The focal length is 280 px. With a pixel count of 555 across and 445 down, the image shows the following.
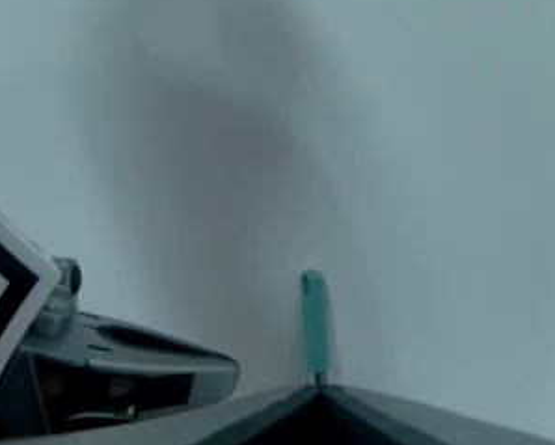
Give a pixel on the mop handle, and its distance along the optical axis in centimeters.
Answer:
[313,313], 25.4 centimeters

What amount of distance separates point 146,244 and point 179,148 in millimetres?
96

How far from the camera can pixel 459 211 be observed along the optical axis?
266mm

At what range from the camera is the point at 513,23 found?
0.801ft

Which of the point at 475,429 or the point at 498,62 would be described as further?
the point at 498,62

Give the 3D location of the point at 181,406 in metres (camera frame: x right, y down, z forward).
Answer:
(-0.055, 0.098, 0.134)

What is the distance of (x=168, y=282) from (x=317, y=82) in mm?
237

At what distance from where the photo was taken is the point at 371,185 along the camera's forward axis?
26.2 cm

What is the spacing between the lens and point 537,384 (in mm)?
290

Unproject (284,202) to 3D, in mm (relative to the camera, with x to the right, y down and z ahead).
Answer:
(6, -19, 262)

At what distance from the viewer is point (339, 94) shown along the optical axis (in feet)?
0.829

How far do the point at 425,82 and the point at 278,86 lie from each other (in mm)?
152

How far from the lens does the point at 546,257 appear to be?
0.898ft

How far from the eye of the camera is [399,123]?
0.256 metres

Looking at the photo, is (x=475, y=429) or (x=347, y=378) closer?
(x=475, y=429)

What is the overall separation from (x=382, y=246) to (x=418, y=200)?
61mm

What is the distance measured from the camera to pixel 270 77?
0.251 metres
